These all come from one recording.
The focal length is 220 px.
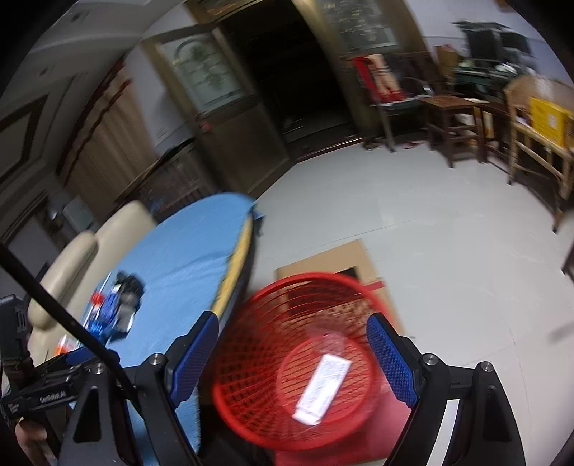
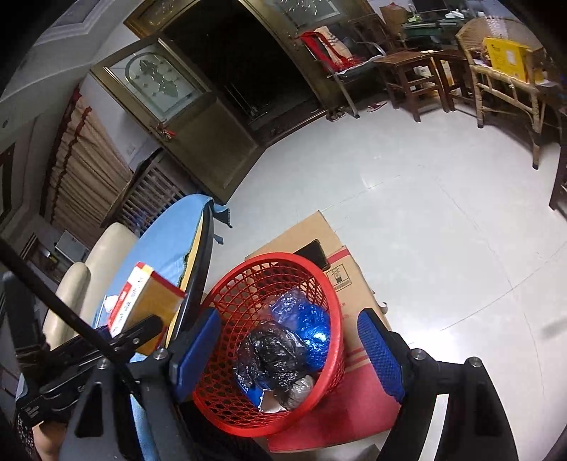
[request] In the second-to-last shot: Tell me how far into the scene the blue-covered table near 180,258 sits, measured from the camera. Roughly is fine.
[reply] The camera is separated from the blue-covered table near 180,258 by 453mm.
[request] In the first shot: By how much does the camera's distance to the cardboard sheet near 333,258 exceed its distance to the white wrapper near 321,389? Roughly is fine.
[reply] Depth-wise, the cardboard sheet near 333,258 exceeds the white wrapper near 321,389 by 212mm.
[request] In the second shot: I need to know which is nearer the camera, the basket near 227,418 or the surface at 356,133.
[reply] Of the basket near 227,418 and the surface at 356,133, the one in front from the camera's view is the basket near 227,418.
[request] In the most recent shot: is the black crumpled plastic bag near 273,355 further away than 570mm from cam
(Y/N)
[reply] N
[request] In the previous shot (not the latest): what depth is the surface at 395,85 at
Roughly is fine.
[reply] The surface at 395,85 has a depth from the camera of 1557mm.
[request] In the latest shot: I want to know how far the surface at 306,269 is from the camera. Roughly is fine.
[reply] Seen from the camera, the surface at 306,269 lies at a depth of 258mm.
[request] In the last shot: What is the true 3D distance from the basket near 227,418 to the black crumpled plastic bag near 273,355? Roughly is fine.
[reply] Between the basket near 227,418 and the black crumpled plastic bag near 273,355, the distance is 104mm.
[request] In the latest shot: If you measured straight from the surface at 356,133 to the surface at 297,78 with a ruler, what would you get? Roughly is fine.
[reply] The segment joining the surface at 356,133 and the surface at 297,78 has a length of 2250mm.
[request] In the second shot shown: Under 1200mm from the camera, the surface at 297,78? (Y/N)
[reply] N
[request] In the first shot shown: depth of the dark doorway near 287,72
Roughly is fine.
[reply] Seen from the camera, the dark doorway near 287,72 lies at a depth of 2667mm.
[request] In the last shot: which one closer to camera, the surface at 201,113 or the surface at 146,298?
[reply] Of the surface at 201,113 and the surface at 146,298, nearest the camera position is the surface at 146,298.
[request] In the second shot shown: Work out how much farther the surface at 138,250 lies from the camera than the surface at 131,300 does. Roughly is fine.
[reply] The surface at 138,250 is more remote from the camera than the surface at 131,300 by 534mm.
